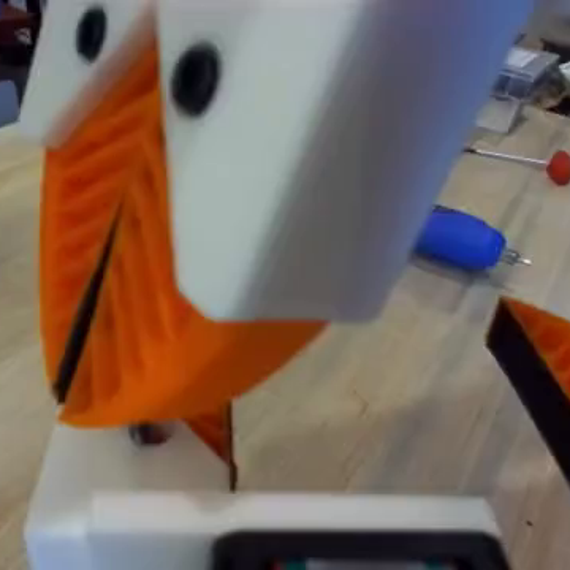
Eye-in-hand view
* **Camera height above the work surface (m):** 0.284
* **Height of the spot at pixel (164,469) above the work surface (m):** 0.179
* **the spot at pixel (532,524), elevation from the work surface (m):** 0.000
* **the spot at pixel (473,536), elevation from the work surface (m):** 0.209
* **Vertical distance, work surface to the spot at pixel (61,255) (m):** 0.215
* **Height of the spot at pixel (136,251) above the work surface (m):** 0.230
